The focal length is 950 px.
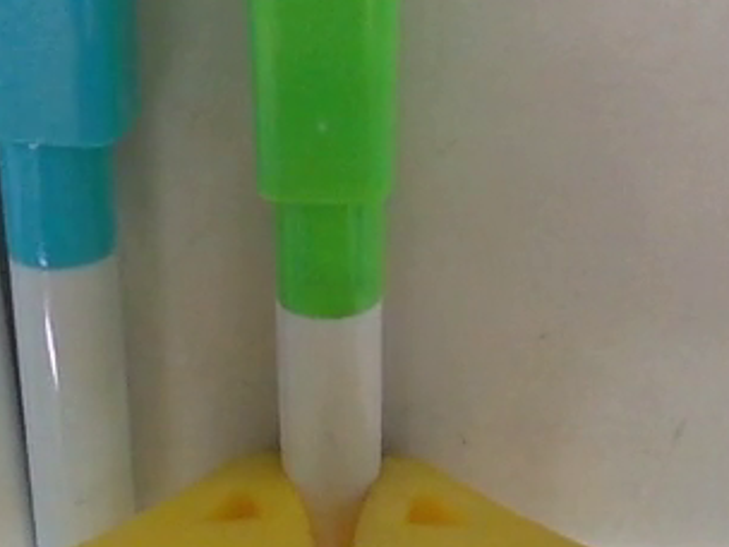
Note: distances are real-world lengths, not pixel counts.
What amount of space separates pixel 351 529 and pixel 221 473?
1.5 cm

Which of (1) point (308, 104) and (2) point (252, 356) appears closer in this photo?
(1) point (308, 104)

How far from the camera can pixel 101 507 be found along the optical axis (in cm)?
9.0

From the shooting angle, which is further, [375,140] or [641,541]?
[641,541]

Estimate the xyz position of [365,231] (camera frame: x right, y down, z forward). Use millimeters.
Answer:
(0, -3, 75)

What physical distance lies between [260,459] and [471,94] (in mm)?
40

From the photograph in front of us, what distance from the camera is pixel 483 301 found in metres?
0.087

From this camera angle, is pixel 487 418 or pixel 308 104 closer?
pixel 308 104

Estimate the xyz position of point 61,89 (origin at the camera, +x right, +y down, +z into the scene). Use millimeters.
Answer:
(-23, -14, 68)

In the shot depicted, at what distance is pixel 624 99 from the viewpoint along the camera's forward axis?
0.078 m

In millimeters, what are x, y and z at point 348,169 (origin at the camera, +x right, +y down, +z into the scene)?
(-1, -8, 70)

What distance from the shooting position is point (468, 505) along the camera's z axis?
0.083 meters

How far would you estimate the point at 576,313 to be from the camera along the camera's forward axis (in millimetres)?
87

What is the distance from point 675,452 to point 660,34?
0.041 m

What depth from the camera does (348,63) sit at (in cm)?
6.6

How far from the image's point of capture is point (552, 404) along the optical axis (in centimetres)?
9.2

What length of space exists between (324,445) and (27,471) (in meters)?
0.030

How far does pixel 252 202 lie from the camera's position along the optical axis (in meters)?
0.082

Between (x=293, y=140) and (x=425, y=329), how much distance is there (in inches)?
1.06

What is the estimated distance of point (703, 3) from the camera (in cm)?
7.5

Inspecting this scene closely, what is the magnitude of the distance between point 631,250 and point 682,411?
0.018 meters
